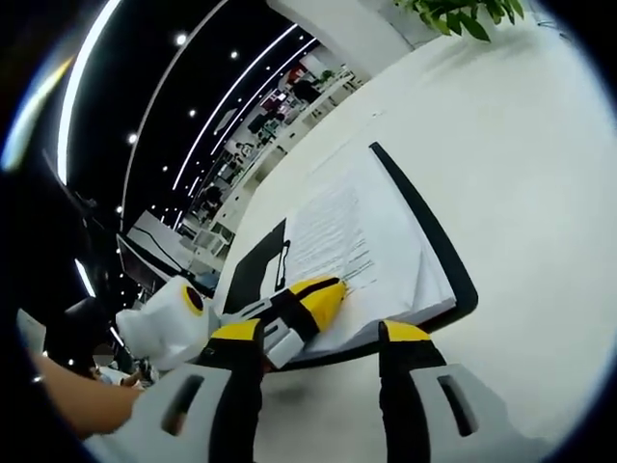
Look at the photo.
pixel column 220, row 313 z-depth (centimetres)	46.5
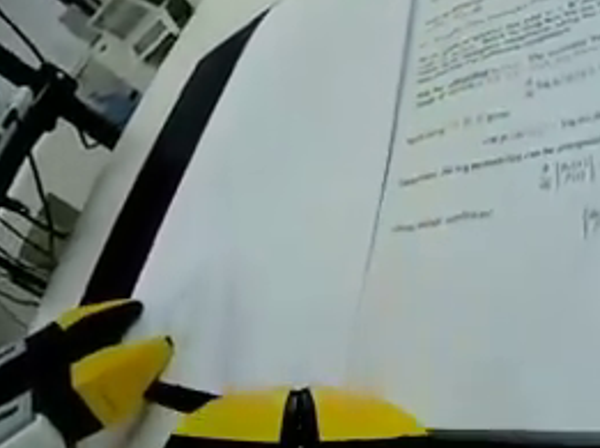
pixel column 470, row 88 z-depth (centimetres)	14.3
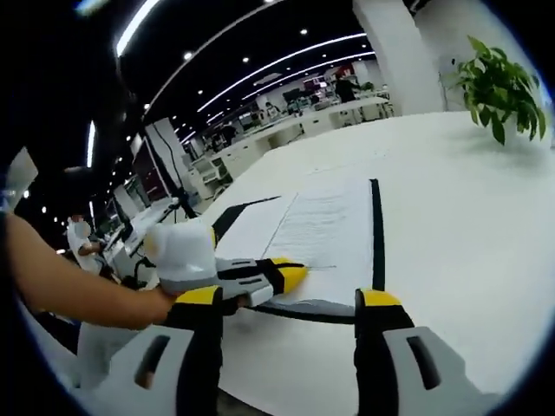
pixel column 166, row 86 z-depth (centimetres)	236.1
